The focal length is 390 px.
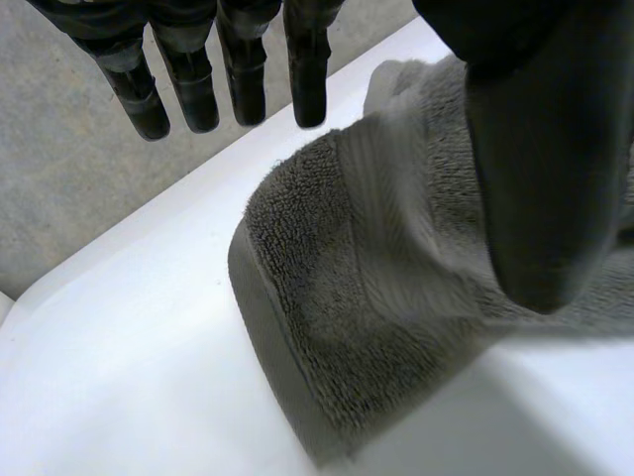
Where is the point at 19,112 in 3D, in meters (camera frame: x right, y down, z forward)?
(-0.408, -0.176, 0.527)

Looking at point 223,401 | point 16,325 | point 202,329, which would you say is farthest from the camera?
point 16,325

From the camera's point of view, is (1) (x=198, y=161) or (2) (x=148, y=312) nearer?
(2) (x=148, y=312)

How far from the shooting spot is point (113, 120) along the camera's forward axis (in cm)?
57.2

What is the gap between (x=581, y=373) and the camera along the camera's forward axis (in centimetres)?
14.6

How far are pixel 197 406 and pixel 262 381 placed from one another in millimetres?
43

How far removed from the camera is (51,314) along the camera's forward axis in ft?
1.499

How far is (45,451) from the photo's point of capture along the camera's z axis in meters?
0.262

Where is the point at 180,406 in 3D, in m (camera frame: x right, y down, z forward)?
(-0.081, 0.097, 0.228)

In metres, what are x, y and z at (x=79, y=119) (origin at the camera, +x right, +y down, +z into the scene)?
(-0.343, -0.175, 0.555)

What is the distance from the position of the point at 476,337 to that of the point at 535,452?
0.158 feet

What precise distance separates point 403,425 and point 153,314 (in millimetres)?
241

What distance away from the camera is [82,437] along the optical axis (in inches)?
9.91

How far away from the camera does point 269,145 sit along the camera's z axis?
532 millimetres

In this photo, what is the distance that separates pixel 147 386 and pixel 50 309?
0.302m

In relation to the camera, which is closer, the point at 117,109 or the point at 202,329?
the point at 202,329

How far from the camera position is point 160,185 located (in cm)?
63.1

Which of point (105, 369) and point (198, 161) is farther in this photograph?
point (198, 161)

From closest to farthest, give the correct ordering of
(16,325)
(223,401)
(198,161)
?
1. (223,401)
2. (16,325)
3. (198,161)

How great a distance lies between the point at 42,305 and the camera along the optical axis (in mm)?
499

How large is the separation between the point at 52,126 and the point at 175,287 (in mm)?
382

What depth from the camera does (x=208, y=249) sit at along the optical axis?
36.9cm

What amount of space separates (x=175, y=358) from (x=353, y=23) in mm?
608
